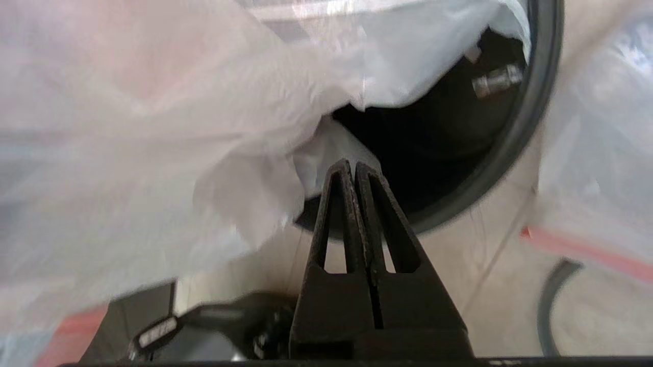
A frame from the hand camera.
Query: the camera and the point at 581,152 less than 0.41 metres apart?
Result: yes
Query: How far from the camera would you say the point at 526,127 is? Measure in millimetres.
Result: About 176 millimetres.
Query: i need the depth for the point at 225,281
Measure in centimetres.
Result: It's roughly 75.9 centimetres from the lens.
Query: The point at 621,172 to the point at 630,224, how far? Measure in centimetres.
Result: Roughly 4.5 centimetres.
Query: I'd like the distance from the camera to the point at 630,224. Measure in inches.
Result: The depth is 10.8 inches.
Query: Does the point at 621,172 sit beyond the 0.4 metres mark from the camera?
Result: no
